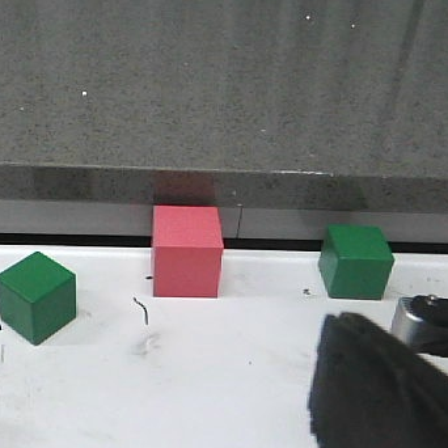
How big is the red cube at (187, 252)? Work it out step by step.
True size ≈ 8.1 cm
Opposite edges: (187, 207), (187, 296)
Size in pixels = 296 − 207 = 89 px
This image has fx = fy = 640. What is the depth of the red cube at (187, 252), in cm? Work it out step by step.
Distance = focal length × true size / size in pixels = 640 × 8.1 / 89 = 58.2 cm
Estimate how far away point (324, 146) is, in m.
0.63
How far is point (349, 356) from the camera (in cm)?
10.0
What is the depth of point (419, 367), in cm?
8.9
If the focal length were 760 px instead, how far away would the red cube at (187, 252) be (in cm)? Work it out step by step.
Distance = focal length × true size / size in pixels = 760 × 8.1 / 89 = 69.2 cm
